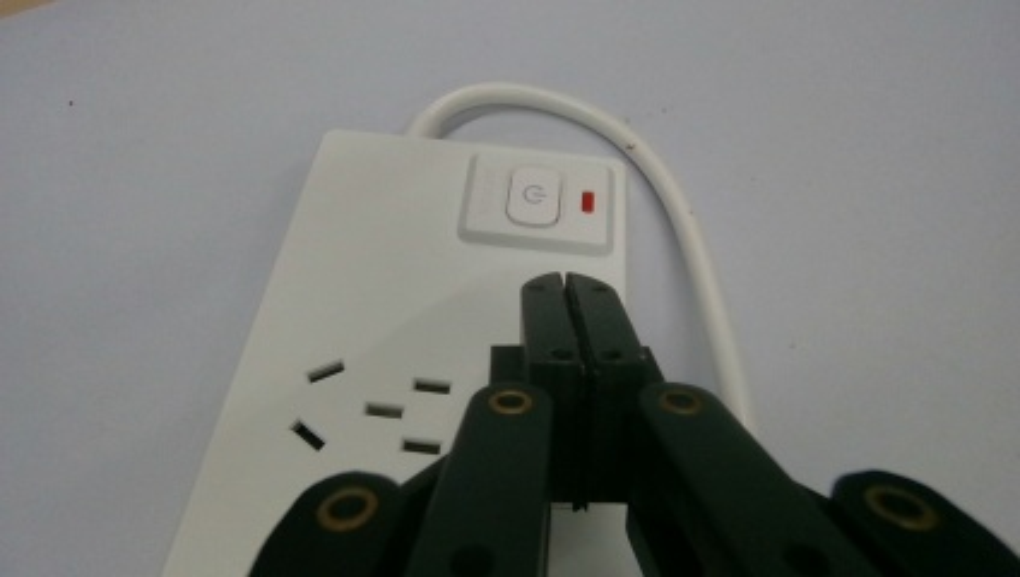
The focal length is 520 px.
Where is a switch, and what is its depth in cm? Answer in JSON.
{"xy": [532, 200], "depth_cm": 13.3}
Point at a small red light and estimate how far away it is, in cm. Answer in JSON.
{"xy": [585, 195], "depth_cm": 13.6}
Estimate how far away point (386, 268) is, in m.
0.125
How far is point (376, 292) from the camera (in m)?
0.122
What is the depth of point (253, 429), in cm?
10.7
